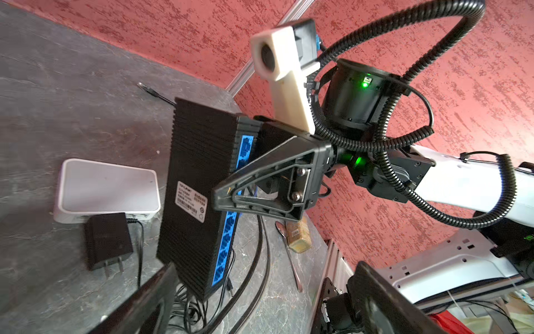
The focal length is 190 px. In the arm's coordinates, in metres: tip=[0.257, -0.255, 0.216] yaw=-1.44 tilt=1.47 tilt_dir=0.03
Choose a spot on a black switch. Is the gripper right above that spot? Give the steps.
Black switch: at (196, 150)
Spot straight below the gripper: below the picture
Gap right in the picture ≈ -0.052 m
Gap up in the picture ≈ 0.072 m
Picture right, in the arm's axes = (cos(yaw), sin(yaw)) = (cos(-1.44), sin(-1.44)) = (0.130, -0.991)
Picture up, in the arm's axes = (-sin(yaw), cos(yaw)) = (0.991, 0.130)
Move = gap right * picture right + gap up * picture up = -0.052 * (0.130, -0.991) + 0.072 * (0.991, 0.130) = (0.065, 0.061) m
Target = tip + move = (0.257, -0.255) + (0.065, 0.061) = (0.322, -0.194) m
Distance to move = sqrt(0.065^2 + 0.061^2) = 0.089 m
Lined up (within 0.02 m)? 0.089 >= 0.02, so no
